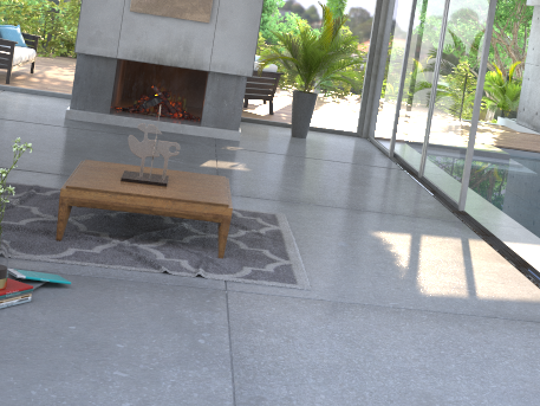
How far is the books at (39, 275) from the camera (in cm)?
549.7
